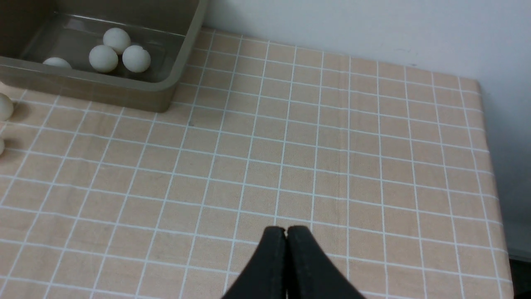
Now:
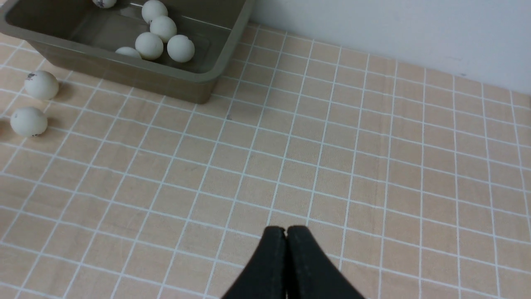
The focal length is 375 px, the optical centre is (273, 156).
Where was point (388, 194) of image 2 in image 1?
[351, 185]
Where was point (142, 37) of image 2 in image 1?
[96, 51]
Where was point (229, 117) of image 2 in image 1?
[190, 123]
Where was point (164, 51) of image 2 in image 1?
[119, 63]
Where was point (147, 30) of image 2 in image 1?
[101, 42]
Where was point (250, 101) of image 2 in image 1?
[211, 106]
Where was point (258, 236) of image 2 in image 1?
[229, 239]
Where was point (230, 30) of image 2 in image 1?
[184, 37]
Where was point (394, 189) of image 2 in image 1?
[355, 180]
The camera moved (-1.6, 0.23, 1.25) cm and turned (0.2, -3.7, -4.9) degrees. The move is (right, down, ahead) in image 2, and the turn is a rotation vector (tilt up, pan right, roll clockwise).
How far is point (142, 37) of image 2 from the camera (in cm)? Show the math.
In image 1: (96, 51)
Lens distortion: small
Without the rotation = (96, 51) rotated by (-0.2, 3.7, 4.9) degrees = (134, 42)
Shift in x = 134 - 142 = -8 px, too small to triangulate
Depth by eye: about 55.2 cm
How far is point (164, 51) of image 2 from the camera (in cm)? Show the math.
In image 1: (119, 63)
Lens distortion: small
Without the rotation = (119, 63) rotated by (-0.2, 3.7, 4.9) degrees = (155, 55)
Shift in x = 155 - 164 = -9 px, too small to triangulate
Depth by eye: about 59.0 cm
